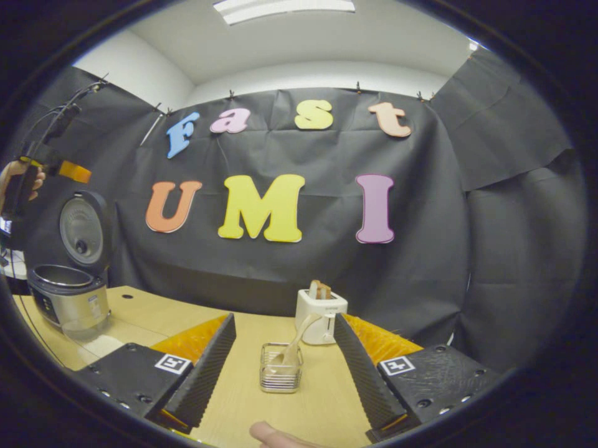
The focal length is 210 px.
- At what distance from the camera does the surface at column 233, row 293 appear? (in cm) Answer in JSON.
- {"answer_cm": 73.0}
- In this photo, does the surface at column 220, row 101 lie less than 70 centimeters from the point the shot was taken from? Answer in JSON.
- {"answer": false}
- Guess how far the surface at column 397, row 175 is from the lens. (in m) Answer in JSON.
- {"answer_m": 0.750}
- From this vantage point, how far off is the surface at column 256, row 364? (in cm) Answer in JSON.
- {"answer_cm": 34.6}
